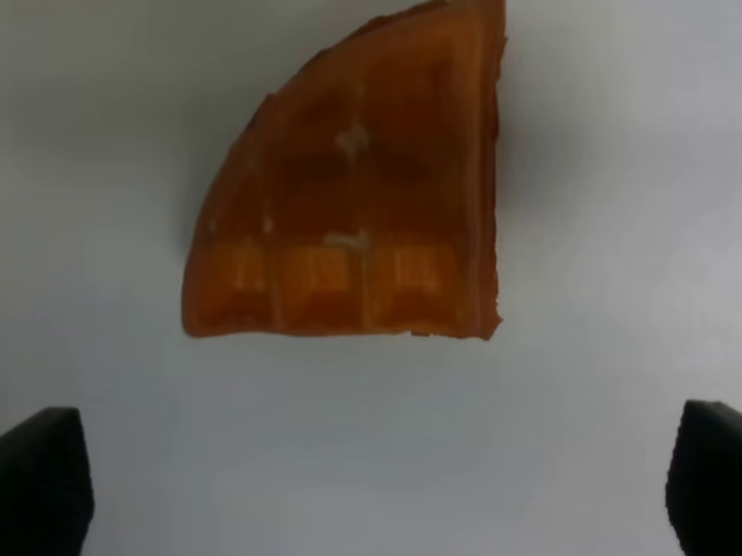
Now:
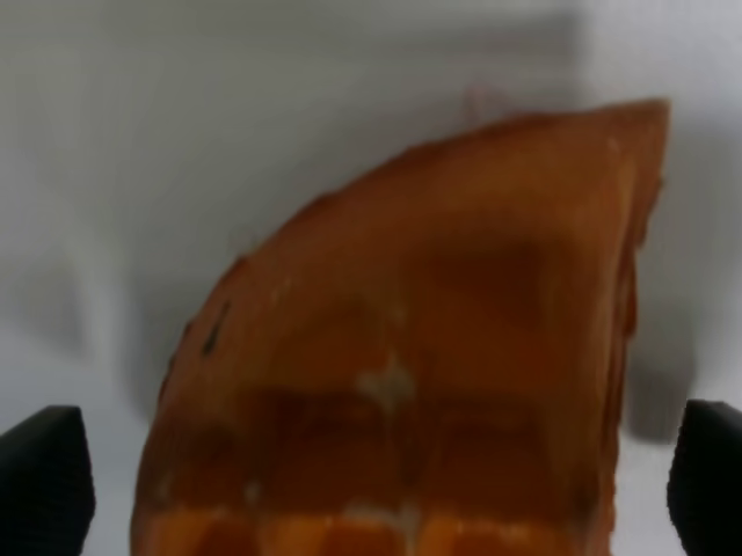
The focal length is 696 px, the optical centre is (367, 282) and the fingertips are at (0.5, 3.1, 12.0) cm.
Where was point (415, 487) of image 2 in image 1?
[367, 214]
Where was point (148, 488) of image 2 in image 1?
[204, 224]
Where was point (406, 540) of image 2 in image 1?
[361, 257]
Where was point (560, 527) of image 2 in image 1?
[453, 241]
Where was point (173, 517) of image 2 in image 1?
[217, 245]
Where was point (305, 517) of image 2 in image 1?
[299, 244]
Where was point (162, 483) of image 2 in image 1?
[213, 220]
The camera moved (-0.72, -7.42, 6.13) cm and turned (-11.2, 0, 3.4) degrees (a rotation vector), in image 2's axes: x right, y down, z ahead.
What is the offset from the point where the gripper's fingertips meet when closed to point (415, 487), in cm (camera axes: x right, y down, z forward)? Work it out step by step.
In image 1: (367, 214)
Lens distortion: small
Without the rotation = (367, 214) rotated by (11.2, 0, -3.4) degrees = (359, 72)
Shift in y = 72 - 487 = -415 px
Pixels from centre = 72 - 282 = -210 px
Depth = (focal length * move down - pixels from centre * move ahead) / shift = (696 * (-7.42) - (-210) * 6.13) / (-415) = (-5164.32 - (-1287.3)) / (-415) = -3877.02 / (-415) = 9.3 cm
Right of the camera = (x - centre x) * depth / focal length = (415 - 367) * 9.3 / 696 = 0.6 cm
Down from the camera = (y - centre y) * depth / focal length = (487 - 282) * 9.3 / 696 = 2.7 cm
Offset = (right, down, depth) - fingertips = (0.6, 2.7, 9.3) - (0.5, 3.1, 12.0) = (0.1, -0.4, -2.7) cm
Would the fingertips close on that exact spot? maybe
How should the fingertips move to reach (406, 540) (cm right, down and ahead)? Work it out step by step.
In image 1: (361, 257)
Lens distortion: small
Without the rotation = (361, 257) rotated by (11.2, 0, -3.4) degrees = (355, 119)
Shift in y = 119 - 540 = -421 px
Pixels from centre = 119 - 282 = -163 px
Depth = (focal length * move down - pixels from centre * move ahead) / shift = (696 * (-7.42) - (-163) * 6.13) / (-421) = (-5164.32 - (-999.19)) / (-421) = -4165.13 / (-421) = 9.9 cm
Right of the camera = (x - centre x) * depth / focal length = (406 - 367) * 9.9 / 696 = 0.6 cm
Down from the camera = (y - centre y) * depth / focal length = (540 - 282) * 9.9 / 696 = 3.7 cm
Offset = (right, down, depth) - fingertips = (0.6, 3.7, 9.9) - (0.5, 3.1, 12.0) = (0.1, 0.6, -2.1) cm
Would the fingertips close on that exact spot? yes
